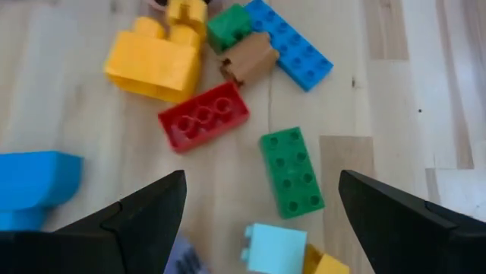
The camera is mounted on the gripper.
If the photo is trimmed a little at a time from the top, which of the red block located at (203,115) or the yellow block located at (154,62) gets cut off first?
The yellow block

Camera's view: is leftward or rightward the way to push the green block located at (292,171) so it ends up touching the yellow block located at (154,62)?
Leftward

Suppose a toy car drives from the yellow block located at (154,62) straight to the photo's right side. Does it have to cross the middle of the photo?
Yes

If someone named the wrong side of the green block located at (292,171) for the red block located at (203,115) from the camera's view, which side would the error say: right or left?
Right

